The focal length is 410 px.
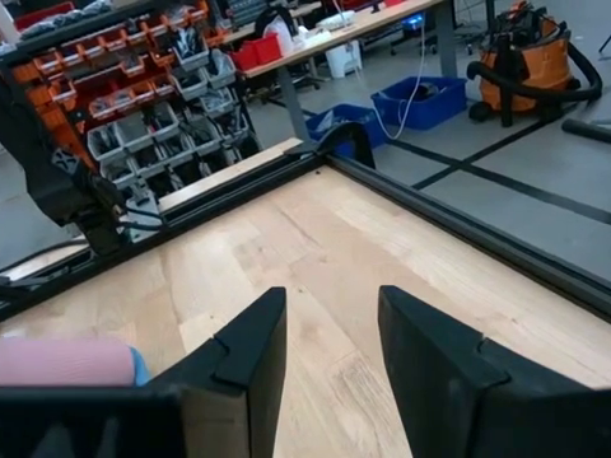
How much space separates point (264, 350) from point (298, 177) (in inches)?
24.41

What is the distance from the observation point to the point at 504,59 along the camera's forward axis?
91.71 inches

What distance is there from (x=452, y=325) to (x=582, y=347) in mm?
284

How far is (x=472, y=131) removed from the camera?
2534 millimetres

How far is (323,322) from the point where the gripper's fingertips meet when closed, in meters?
0.292

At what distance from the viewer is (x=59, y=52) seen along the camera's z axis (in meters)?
1.896

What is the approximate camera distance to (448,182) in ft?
6.982

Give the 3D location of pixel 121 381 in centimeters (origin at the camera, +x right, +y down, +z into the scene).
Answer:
(-16.8, 13.9, 36.8)

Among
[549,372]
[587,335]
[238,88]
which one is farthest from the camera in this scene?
[238,88]

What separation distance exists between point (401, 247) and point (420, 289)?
0.233 ft

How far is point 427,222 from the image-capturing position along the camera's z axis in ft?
1.561

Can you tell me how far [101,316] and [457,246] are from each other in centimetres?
43.1

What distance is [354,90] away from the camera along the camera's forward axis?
12.241ft

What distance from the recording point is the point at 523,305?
0.344 m

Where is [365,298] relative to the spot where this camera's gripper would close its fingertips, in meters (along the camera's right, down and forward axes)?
(0.052, 0.048, 0.293)

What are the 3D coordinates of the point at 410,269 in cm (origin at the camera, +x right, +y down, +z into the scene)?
(10.5, 4.0, 41.9)

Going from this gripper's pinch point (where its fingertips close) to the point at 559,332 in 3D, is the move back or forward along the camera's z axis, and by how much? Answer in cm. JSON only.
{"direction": "forward", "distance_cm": 20.6}

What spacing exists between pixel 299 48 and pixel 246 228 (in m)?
1.962

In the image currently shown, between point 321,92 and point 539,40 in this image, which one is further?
point 321,92

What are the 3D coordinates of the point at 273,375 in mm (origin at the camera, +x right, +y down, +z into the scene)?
(-6, 28, 78)

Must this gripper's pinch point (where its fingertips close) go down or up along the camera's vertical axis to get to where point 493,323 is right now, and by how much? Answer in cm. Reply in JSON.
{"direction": "down", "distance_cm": 5.7}

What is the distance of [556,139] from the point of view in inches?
85.91

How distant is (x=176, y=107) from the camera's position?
2.174 meters

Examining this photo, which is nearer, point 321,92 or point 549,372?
point 549,372

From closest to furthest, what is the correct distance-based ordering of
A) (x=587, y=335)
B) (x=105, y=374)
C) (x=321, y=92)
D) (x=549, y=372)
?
(x=549, y=372) → (x=587, y=335) → (x=105, y=374) → (x=321, y=92)

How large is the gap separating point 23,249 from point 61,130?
3.958 ft
